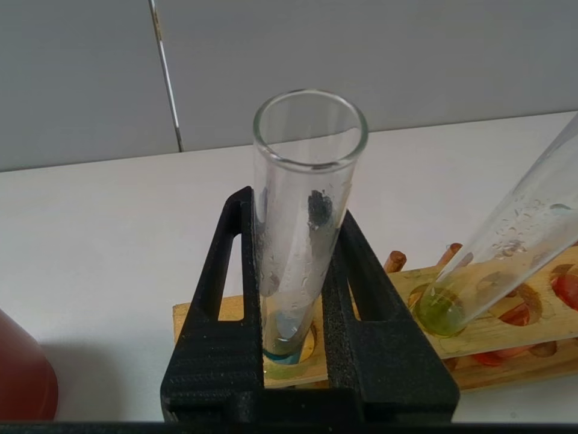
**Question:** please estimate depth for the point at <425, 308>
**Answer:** roughly 15.3 centimeters

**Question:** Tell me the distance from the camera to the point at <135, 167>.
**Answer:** roughly 32.7 centimeters

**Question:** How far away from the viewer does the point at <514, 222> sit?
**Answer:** roughly 10.3 centimeters

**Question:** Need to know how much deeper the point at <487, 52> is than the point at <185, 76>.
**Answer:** roughly 4.5 centimeters

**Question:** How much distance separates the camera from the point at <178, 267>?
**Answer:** roughly 26.8 centimeters

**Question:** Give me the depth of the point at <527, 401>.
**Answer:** roughly 22.8 centimeters

